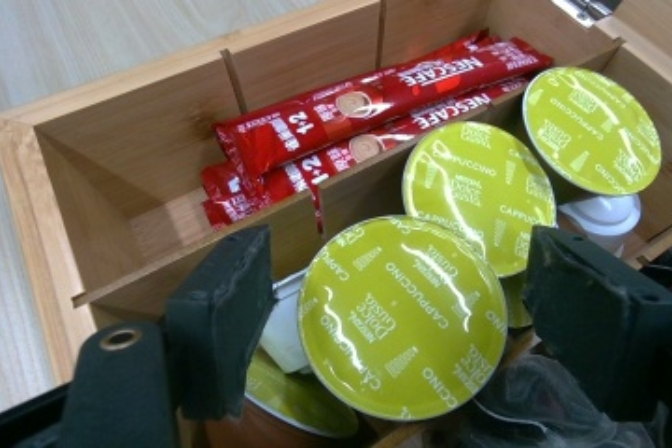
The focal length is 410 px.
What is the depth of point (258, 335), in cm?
8.6
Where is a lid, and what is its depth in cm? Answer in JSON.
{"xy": [404, 310], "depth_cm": 10.1}
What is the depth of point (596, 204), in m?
0.163
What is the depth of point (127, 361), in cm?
5.6
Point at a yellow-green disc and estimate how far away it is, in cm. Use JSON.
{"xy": [590, 127], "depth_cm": 13.9}
